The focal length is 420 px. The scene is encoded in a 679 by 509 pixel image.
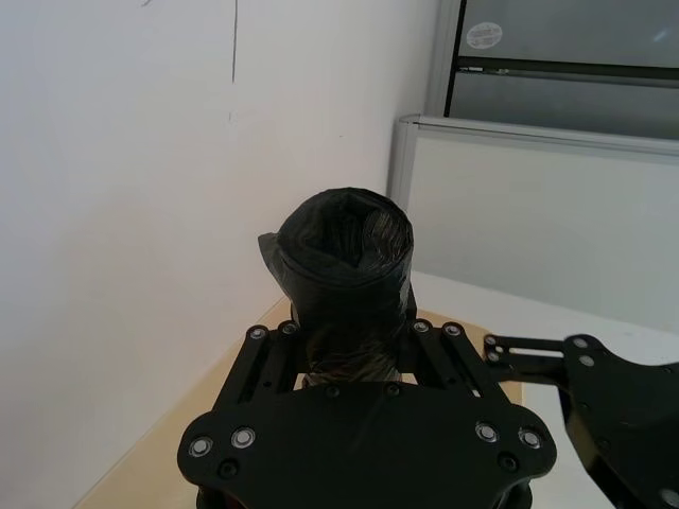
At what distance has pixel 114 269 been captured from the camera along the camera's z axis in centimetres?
24.6

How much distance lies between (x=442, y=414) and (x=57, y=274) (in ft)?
0.67

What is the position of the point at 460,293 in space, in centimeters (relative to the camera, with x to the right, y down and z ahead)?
(21.1, 6.4, 71.8)

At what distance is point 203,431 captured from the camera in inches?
4.25

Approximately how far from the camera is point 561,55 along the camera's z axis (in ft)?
3.28

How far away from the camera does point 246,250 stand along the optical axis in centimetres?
37.9

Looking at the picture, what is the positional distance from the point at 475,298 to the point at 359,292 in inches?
24.83

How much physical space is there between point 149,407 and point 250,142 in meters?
0.22

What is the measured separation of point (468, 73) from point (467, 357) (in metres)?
1.09

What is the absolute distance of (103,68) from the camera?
0.664 ft

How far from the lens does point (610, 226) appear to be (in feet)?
2.14

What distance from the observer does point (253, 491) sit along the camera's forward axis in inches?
3.60

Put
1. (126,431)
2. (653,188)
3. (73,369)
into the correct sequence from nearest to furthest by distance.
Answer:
1. (73,369)
2. (126,431)
3. (653,188)

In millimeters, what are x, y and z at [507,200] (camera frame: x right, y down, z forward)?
(281, -92, 691)

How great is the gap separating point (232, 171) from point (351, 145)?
0.25 m

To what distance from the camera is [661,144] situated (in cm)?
59.0

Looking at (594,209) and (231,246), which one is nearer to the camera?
(231,246)

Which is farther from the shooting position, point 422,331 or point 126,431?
point 126,431

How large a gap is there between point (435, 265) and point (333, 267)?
0.67 meters

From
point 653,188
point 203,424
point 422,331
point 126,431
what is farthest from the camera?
point 653,188

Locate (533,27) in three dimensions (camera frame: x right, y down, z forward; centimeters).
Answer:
(47.0, -55.3, 99.7)

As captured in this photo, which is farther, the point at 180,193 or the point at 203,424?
the point at 180,193

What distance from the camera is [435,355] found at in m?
0.14
